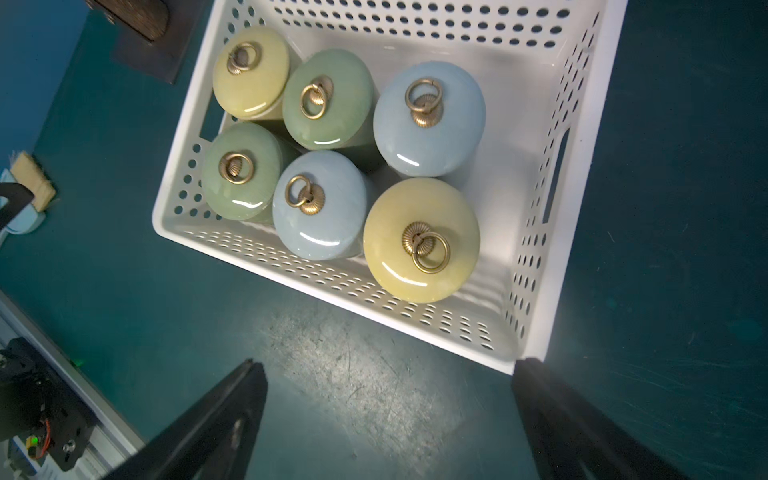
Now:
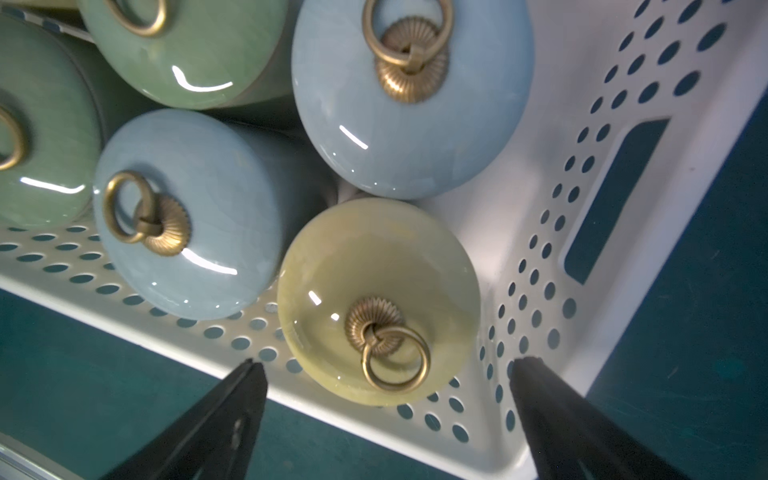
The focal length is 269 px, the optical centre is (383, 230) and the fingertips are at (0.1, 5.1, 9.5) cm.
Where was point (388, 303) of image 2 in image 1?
[425, 225]
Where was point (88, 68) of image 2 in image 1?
[279, 142]
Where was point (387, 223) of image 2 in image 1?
[422, 187]
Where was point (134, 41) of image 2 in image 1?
[307, 122]
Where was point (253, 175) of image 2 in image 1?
[354, 175]
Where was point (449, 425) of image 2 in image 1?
[478, 343]
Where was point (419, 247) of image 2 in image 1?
[438, 196]
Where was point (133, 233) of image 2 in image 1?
[296, 202]
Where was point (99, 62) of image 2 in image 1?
[284, 139]
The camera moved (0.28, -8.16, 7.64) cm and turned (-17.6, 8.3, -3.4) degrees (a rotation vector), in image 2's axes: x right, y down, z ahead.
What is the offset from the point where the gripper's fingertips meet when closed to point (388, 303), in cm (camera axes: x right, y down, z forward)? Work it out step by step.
Same point in image 1: (425, 225)
Lens distortion: small
With the camera's turn undone = (425, 225) rotated by (17.6, -8.3, 3.4) degrees = (389, 141)
Shift in y = 141 - 303 = -162 px
Pixels from centre = 141 - 230 = -89 px
Depth = (focal length · move down - pixels from centre · move ahead) / shift = (269 · (-8.16) - (-89) · 7.64) / (-162) = (-2195.04 - (-679.96)) / (-162) = -1515.08 / (-162) = 9.4 cm
Right of the camera = (x - centre x) · depth / focal length = (388 - 383) · 9.4 / 269 = 0.2 cm
Down from the camera = (y - centre y) · depth / focal length = (303 - 230) · 9.4 / 269 = 2.6 cm
Offset = (right, down, depth) - fingertips = (0.2, 2.6, 9.4) - (0.1, 5.1, 9.5) = (0.1, -2.5, -0.1) cm
Between the fingers? no
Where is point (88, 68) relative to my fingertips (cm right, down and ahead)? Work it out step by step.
Same point in image 1: (279, 142)
Lens distortion: small
With the camera's turn undone = (279, 142) rotated by (17.6, -8.3, 3.4) degrees = (216, 15)
Shift in x = 216 - 88 = 128 px
Pixels from centre = 216 - 383 = -167 px
Depth = (focal length · move right - pixels from centre · move ahead) / shift = (269 · 0.28 - (-167) · 7.64) / 128 = (75.32 - (-1275.88)) / 128 = 1351.2 / 128 = 10.6 cm
Right of the camera ≈ -11.7 cm
Down from the camera ≈ -5.9 cm
Offset = (right, down, depth) - fingertips = (-11.7, -5.9, 10.6) - (0.1, 5.1, 9.5) = (-11.8, -11.0, 1.1) cm
Between the fingers? no
